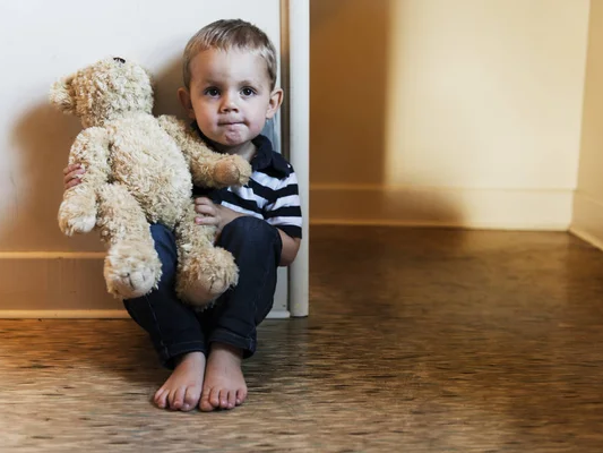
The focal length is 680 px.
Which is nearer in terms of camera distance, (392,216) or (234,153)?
(234,153)

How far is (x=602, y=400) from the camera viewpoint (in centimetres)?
98

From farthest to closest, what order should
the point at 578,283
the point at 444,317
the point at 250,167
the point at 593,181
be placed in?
the point at 593,181, the point at 578,283, the point at 444,317, the point at 250,167

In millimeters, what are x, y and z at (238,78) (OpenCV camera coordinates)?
(-102, -237, 1083)

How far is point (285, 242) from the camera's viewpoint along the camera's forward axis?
1130 mm

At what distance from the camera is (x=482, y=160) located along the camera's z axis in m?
2.22

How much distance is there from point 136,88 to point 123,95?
25 millimetres

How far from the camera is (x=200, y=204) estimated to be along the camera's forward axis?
1.10m

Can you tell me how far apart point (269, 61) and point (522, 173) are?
1345mm

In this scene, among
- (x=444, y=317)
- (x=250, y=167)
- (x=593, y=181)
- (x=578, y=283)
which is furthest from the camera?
(x=593, y=181)

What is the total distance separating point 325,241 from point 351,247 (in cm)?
10

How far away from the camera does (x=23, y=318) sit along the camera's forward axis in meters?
1.30

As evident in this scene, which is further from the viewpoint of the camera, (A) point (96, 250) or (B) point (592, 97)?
(B) point (592, 97)

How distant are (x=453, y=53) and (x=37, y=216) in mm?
1430

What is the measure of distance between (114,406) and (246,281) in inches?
10.3

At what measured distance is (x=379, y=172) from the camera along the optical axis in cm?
225

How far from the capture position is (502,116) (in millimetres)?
2195

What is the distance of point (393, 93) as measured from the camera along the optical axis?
86.6 inches

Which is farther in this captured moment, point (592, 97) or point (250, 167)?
point (592, 97)

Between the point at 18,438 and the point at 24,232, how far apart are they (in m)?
0.53

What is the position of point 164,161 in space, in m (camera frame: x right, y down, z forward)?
(-0.22, -0.10, 1.06)

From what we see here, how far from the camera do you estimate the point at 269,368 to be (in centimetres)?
108

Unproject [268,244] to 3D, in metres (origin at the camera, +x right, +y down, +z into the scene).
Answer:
(-0.05, 0.03, 1.08)
